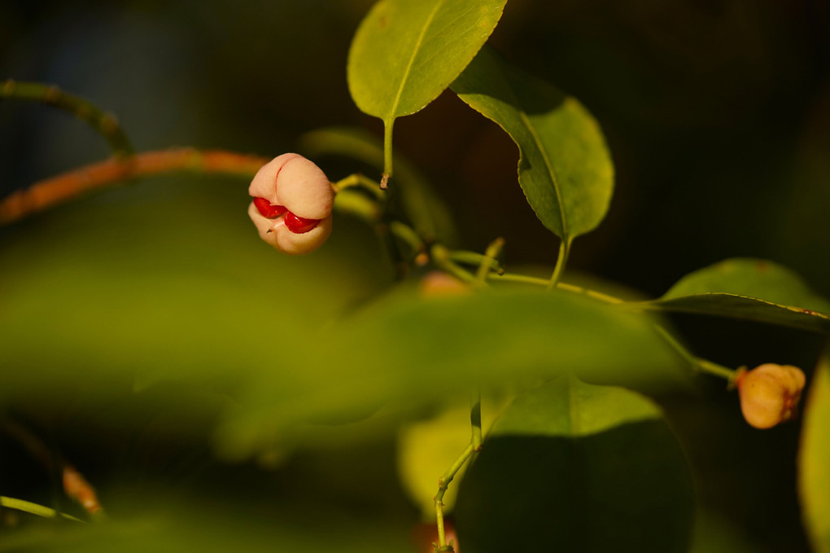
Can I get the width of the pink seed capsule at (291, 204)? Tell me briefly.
Maybe 1.0cm.

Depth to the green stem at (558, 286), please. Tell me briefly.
Looks like 9.9cm.

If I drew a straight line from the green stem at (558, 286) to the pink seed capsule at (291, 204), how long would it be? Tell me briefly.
approx 3.2cm

